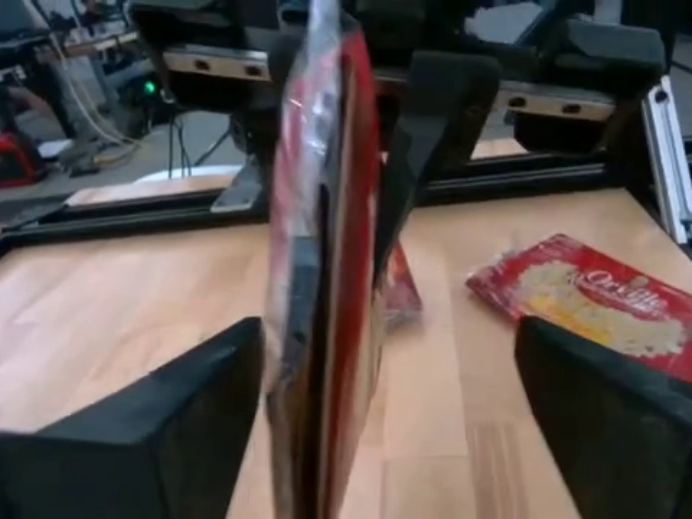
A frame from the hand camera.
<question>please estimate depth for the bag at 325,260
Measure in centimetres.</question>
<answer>7.0 centimetres</answer>
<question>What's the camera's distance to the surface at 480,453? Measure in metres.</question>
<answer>0.251 metres</answer>
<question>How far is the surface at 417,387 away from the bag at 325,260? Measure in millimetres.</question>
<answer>246 millimetres</answer>
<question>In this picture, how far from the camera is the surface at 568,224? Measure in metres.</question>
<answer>0.431 metres</answer>
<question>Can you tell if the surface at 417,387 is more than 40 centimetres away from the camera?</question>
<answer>no</answer>
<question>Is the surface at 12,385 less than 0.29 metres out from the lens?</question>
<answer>no</answer>
